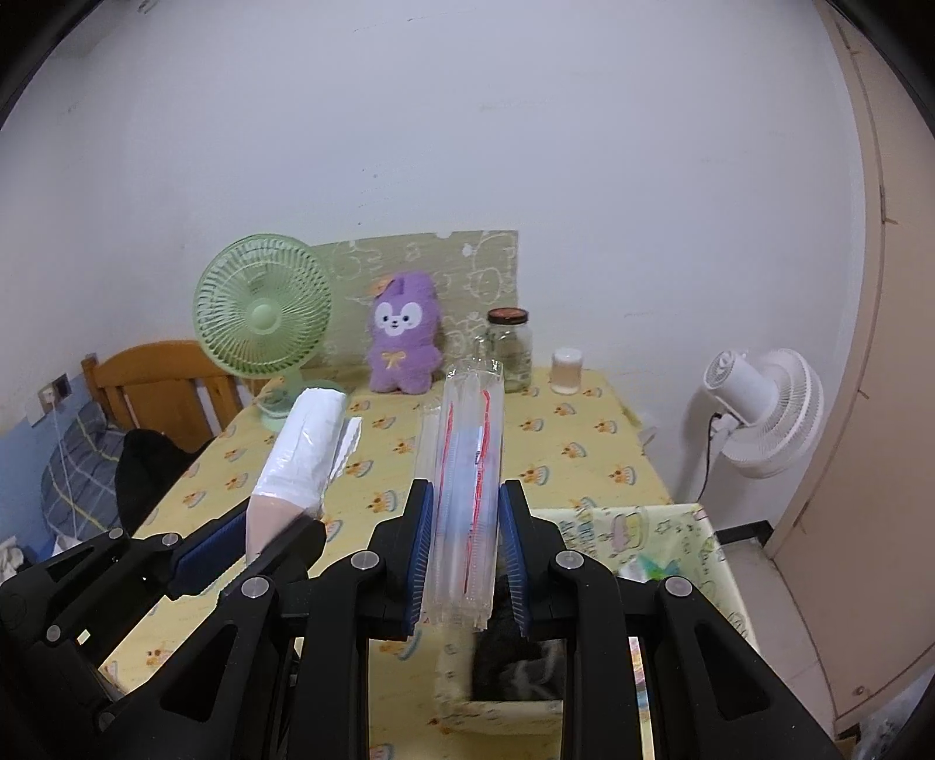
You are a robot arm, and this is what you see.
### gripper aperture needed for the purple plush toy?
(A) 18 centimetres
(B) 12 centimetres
B

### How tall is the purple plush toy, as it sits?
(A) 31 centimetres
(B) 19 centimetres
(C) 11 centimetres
B

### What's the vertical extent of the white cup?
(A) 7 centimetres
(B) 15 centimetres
A

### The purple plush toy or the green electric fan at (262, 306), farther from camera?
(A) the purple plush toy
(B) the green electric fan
A

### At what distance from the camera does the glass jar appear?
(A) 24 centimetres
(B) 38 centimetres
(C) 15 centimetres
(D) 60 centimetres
D

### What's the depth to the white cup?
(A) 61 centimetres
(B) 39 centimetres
A

